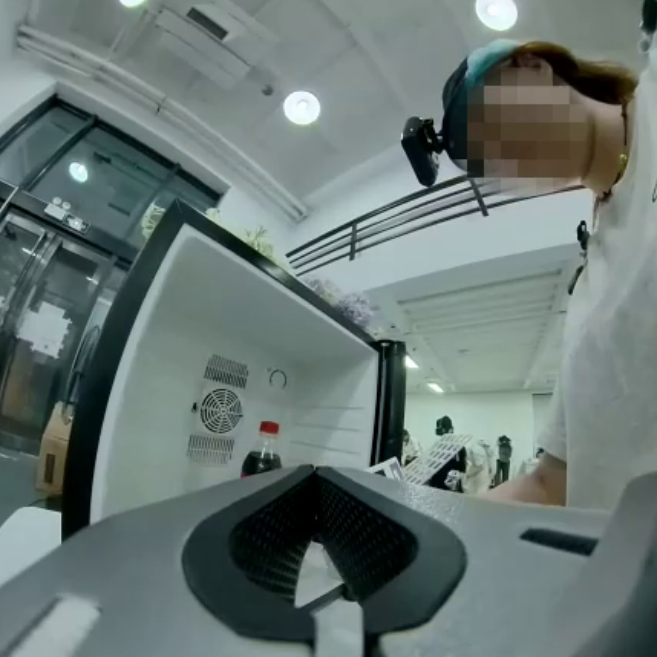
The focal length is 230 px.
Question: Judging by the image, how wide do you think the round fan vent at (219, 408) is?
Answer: about 7.6 cm

